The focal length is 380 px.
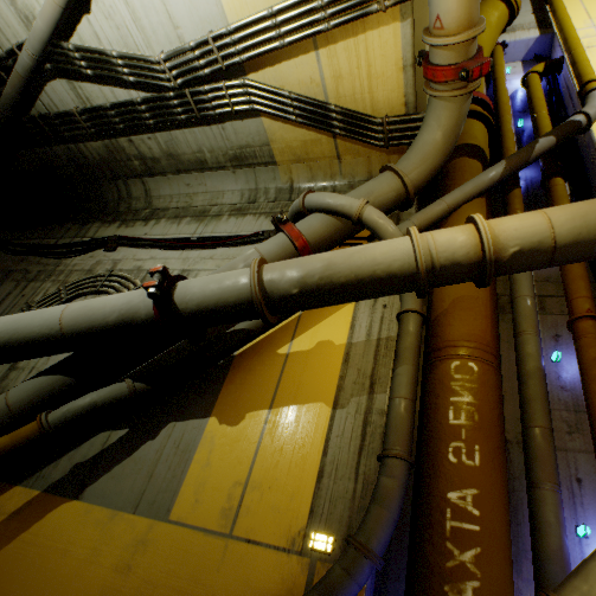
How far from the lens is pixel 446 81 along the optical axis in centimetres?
421

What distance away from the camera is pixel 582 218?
9.49 feet

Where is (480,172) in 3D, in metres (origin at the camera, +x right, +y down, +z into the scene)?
(2.55, -1.73, 5.21)

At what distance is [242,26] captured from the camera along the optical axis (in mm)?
4866

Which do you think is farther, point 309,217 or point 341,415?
point 309,217

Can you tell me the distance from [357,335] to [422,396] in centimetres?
102

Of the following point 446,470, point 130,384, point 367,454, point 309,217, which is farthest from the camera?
point 309,217

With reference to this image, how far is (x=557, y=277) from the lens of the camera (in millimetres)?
4507

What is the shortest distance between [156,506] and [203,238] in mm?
3894

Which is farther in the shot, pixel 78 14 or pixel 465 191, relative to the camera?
pixel 78 14

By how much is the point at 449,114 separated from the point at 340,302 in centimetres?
282

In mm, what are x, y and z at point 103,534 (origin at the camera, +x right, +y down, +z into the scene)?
(-1805, 2222, 3551)

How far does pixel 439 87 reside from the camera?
14.4 feet

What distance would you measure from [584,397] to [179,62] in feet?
20.5

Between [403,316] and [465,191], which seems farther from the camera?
[465,191]

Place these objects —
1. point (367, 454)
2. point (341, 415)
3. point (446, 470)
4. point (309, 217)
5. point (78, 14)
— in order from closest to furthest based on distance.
point (446, 470) → point (367, 454) → point (341, 415) → point (309, 217) → point (78, 14)

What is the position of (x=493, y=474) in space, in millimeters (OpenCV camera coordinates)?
(1528, 1378, 2787)

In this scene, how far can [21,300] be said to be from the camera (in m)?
6.56

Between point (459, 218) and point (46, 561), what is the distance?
563cm

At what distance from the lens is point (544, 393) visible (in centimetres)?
329

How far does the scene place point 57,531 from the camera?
3.71 metres

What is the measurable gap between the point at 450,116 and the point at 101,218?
649cm

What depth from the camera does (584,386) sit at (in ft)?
10.8
